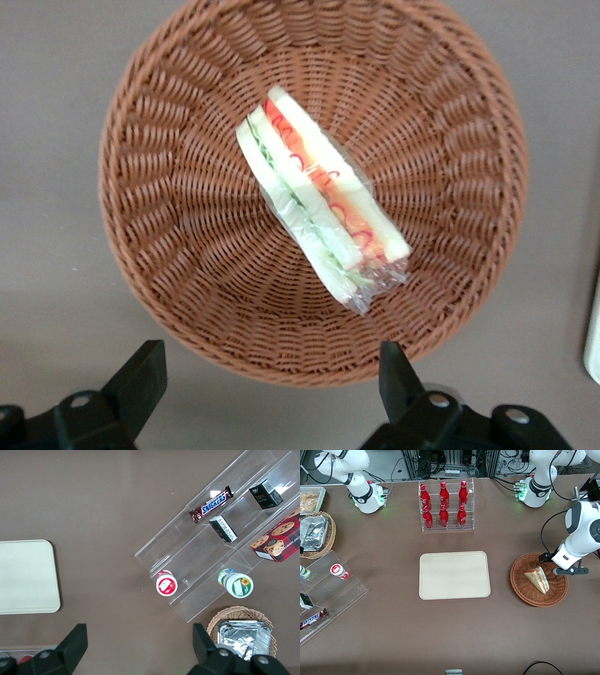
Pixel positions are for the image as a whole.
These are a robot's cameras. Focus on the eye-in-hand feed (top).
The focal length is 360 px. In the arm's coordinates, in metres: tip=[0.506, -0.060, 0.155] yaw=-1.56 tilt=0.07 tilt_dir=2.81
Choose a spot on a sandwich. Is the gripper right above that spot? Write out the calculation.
Sandwich: pixel (320, 220)
Going straight down, the gripper lands at: (290, 254)
Offset right in the image ≈ 0.022 m
Offset up in the image ≈ 0.048 m
Image right, in the arm's axes = (cos(yaw), sin(yaw)) = (cos(-1.56), sin(-1.56)) = (0.011, -1.000)
Image up, in the arm's axes = (-sin(yaw), cos(yaw)) = (1.000, 0.011)
Move = offset right · image right + offset up · image up = 0.022 · (0.011, -1.000) + 0.048 · (1.000, 0.011) = (0.048, -0.021) m
Target = tip + move = (0.506, -0.060) + (0.048, -0.021) = (0.554, -0.081) m
Distance to move = √(0.048² + (-0.021)²) = 0.052 m
Lined up (within 0.02 m)? 0.052 ≥ 0.02, so no
